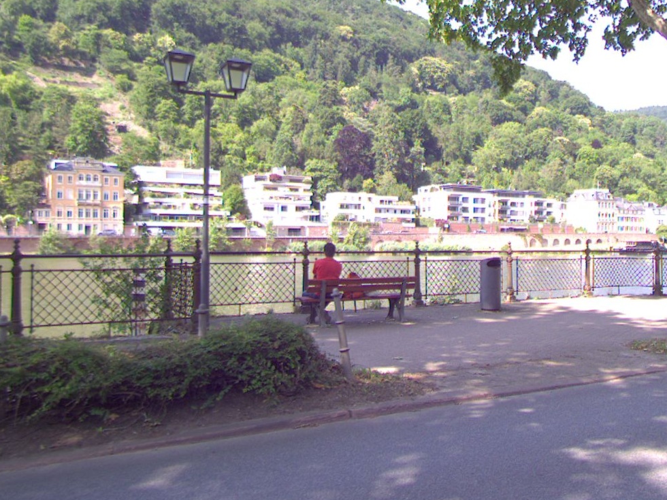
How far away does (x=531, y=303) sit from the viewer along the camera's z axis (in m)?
13.2

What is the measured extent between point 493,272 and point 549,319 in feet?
6.61

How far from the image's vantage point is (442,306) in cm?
1253

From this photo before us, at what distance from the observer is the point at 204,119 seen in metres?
9.49

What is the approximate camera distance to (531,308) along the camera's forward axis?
12340 mm

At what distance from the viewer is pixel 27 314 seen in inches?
356

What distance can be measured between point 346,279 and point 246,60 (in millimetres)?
3677

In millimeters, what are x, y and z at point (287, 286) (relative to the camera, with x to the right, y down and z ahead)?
(-824, 649, 12579)

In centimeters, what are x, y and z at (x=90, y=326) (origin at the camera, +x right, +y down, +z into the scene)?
(-354, 108, 1037)

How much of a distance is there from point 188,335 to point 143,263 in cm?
118

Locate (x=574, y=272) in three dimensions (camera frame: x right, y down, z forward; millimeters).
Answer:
(5847, 536, 15774)

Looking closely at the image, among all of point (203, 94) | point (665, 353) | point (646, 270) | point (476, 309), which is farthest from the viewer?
point (646, 270)

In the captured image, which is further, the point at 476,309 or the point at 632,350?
the point at 476,309

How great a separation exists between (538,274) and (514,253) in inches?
34.3

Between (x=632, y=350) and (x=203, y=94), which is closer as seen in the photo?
(x=632, y=350)

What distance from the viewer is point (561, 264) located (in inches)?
617

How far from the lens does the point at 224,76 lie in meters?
9.44

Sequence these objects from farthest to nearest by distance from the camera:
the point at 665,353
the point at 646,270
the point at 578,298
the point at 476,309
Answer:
the point at 646,270 > the point at 578,298 > the point at 476,309 > the point at 665,353

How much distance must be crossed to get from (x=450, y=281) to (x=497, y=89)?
25.2ft

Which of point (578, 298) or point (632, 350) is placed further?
point (578, 298)

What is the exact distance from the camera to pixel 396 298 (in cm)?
1142

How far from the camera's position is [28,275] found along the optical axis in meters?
9.11

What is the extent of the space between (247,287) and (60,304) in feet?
11.4
